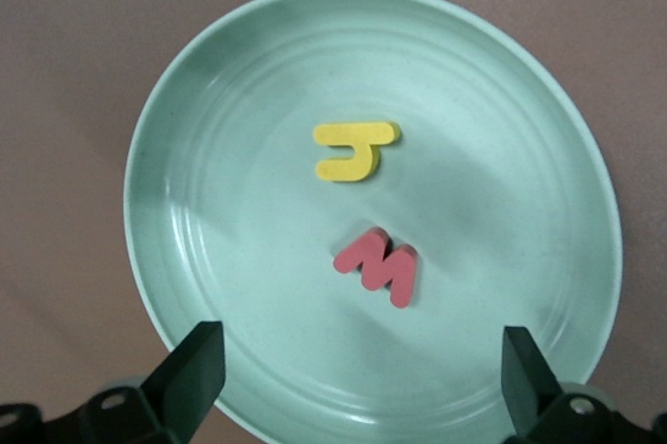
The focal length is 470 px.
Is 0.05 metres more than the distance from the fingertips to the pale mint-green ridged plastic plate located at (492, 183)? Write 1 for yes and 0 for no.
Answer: 0
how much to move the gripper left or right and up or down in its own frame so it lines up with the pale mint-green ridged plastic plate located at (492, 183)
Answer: 0.049 metres to the right / 0.055 metres up
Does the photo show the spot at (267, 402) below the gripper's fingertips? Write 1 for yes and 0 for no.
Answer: 1
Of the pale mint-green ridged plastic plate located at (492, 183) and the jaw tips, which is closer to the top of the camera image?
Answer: the pale mint-green ridged plastic plate located at (492, 183)
